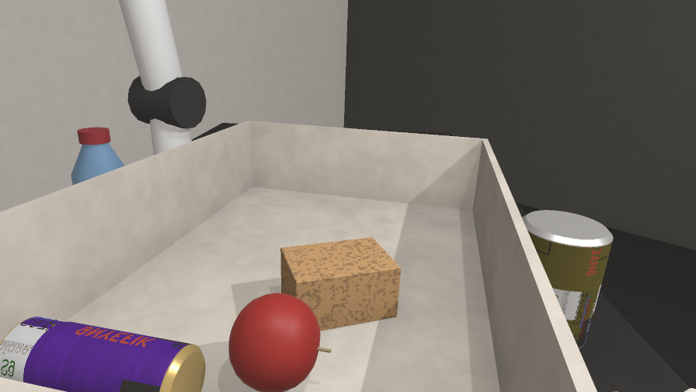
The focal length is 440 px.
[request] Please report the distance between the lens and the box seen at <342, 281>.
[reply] roughly 15.4 inches
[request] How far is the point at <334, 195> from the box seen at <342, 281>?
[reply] roughly 14.7 inches
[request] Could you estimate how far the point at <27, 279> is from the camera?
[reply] roughly 14.1 inches
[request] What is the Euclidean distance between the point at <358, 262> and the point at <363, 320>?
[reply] roughly 2.1 inches
